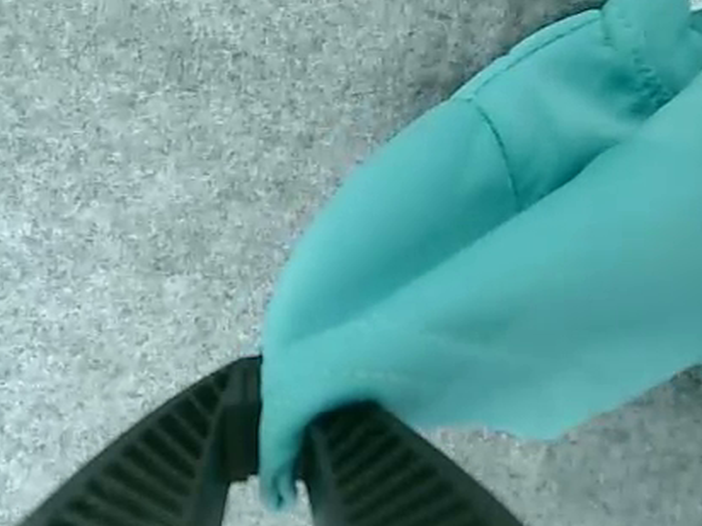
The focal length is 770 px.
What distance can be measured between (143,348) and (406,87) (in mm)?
107

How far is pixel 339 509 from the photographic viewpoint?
0.326 feet

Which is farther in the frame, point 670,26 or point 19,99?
point 19,99

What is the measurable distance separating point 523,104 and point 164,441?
0.394 feet

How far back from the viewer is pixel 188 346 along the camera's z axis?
224mm

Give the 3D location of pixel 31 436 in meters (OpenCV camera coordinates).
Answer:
(-0.098, 0.053, 0.232)

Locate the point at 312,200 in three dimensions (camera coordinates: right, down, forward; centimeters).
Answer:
(-1.1, -1.8, 21.5)

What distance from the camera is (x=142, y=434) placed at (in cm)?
10.8

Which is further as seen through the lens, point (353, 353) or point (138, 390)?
point (138, 390)

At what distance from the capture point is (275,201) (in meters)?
0.215

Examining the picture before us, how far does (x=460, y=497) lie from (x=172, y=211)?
0.143m

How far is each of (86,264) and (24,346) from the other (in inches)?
1.27

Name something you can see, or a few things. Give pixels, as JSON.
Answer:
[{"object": "teal shirt", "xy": [592, 232]}]

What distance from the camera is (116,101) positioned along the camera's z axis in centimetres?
21.4

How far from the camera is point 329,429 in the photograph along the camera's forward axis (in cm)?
11.6

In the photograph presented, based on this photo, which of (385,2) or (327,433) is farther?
(385,2)

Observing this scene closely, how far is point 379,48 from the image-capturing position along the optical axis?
0.677 feet

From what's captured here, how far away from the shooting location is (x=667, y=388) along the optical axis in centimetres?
21.7
